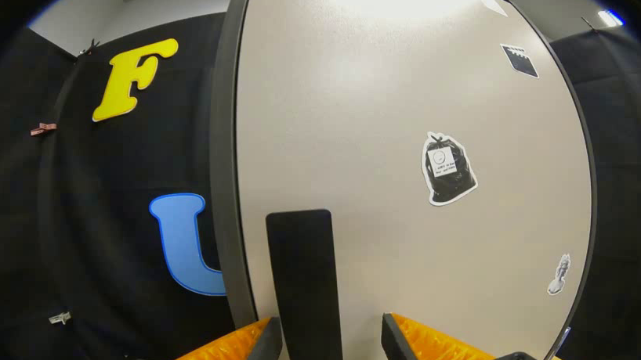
* **camera range to the shoe cabinet door @ (402, 152):** 17.0 cm
* **depth to the spot at pixel (484, 137):** 17.7 cm
* **the spot at pixel (183, 310) depth (from camera):** 50.1 cm
